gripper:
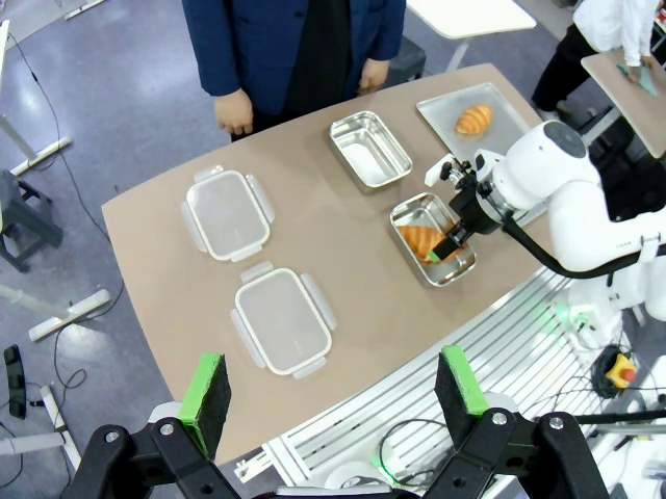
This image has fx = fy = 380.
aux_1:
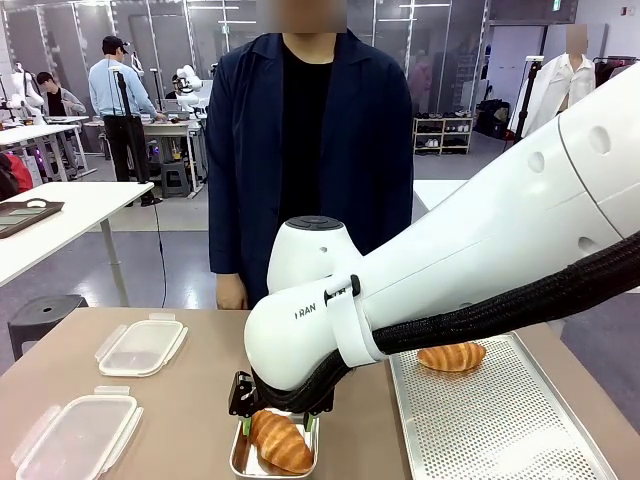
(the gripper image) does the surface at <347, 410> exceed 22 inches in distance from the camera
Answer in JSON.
{"result": true}
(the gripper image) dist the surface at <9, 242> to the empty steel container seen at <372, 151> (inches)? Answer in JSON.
{"result_in": 78.0}
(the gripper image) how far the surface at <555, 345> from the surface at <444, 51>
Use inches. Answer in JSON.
{"result_in": 86.6}
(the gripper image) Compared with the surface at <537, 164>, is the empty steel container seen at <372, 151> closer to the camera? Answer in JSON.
{"result": false}
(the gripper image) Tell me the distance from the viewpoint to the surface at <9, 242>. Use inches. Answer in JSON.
{"result_in": 59.8}
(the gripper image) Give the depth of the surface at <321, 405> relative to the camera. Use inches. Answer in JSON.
{"result_in": 25.8}
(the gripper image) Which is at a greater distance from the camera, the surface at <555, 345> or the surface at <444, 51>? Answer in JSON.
{"result": "surface at <444, 51>"}
